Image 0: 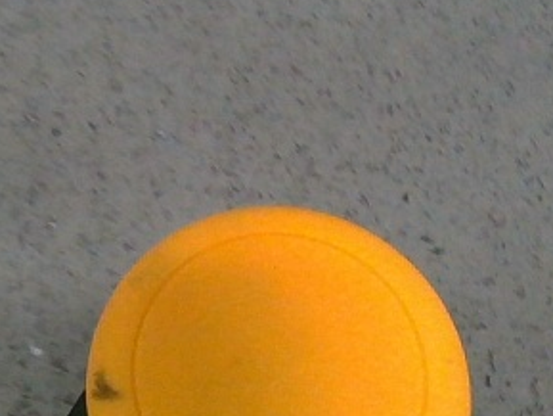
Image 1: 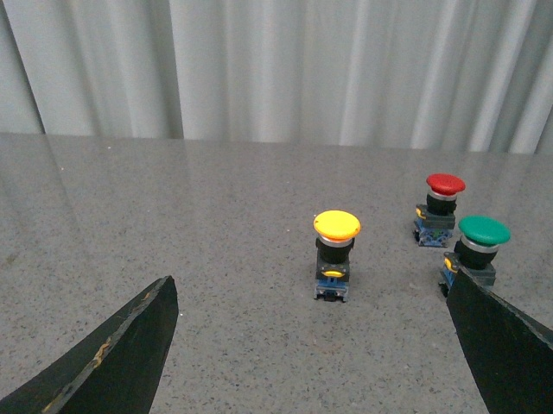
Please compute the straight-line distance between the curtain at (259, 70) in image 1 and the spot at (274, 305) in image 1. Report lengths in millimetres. 475 mm.
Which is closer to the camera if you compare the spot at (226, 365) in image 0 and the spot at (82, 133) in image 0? The spot at (226, 365) in image 0.
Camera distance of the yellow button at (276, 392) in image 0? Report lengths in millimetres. 72 mm.
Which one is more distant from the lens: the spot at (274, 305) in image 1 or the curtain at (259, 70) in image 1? The curtain at (259, 70) in image 1.
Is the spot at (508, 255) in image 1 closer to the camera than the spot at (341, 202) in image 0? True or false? False.
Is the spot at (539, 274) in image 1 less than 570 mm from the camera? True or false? True.
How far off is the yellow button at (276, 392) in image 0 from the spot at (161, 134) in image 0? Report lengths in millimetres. 149 mm.
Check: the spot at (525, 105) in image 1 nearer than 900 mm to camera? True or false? True.
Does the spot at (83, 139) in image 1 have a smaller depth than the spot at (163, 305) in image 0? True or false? False.
